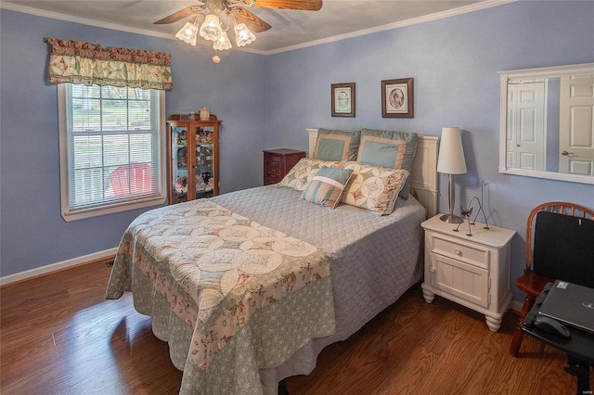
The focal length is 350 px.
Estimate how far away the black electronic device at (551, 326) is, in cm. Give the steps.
Edges: (533, 321), (570, 334)
Physical size ≈ 14.9 cm
Size in the image = sqrt((570 - 533)^2 + (334 - 321)^2) = 39 px
Distance = focal length * physical size / size in the image = 350 * 14.9 / 39 = 133.7 cm
